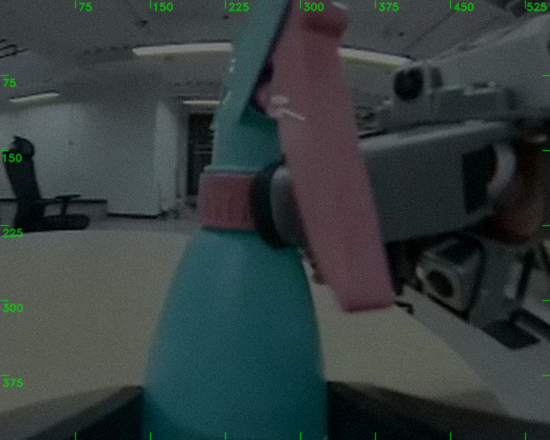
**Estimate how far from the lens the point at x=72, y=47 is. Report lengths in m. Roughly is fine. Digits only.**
3.3

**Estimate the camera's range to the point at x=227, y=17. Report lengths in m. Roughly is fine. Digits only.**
3.1

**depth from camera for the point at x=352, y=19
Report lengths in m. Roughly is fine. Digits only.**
3.1

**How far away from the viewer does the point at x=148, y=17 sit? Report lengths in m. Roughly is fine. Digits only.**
2.8

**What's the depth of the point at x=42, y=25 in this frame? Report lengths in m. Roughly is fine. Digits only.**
2.5

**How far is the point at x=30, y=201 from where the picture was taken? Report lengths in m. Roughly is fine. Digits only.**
1.7

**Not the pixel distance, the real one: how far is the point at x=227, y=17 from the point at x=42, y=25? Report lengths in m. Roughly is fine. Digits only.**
2.4

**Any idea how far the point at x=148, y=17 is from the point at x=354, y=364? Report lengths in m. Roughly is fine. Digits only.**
4.0

